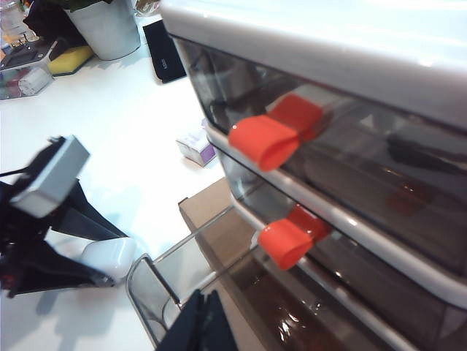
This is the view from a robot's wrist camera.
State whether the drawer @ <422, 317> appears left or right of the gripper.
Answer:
The drawer @ <422, 317> is positioned to the gripper's right.
